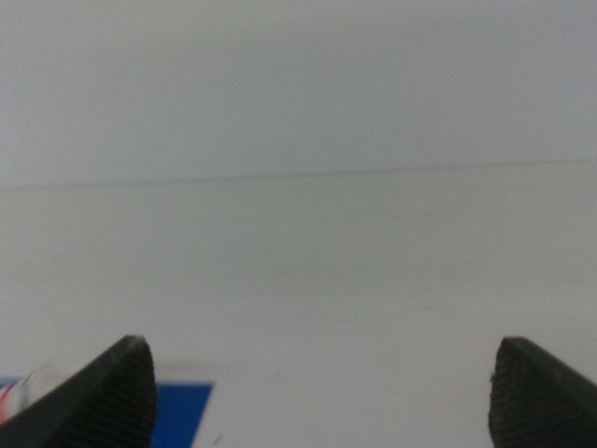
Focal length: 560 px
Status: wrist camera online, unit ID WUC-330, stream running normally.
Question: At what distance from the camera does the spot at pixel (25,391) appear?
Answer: 36.8 centimeters

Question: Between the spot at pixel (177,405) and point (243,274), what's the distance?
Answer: 15.2 centimeters

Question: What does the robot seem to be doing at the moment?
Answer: Hovering over a mostly empty pale surface

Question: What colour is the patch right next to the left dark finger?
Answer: Blue

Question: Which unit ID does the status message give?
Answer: The unit ID given is WUC-330.

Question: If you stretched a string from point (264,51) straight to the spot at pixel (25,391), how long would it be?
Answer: 39.3 centimeters

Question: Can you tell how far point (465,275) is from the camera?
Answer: 48.4 centimeters

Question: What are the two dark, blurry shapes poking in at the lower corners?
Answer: Probably the gripper's fingers

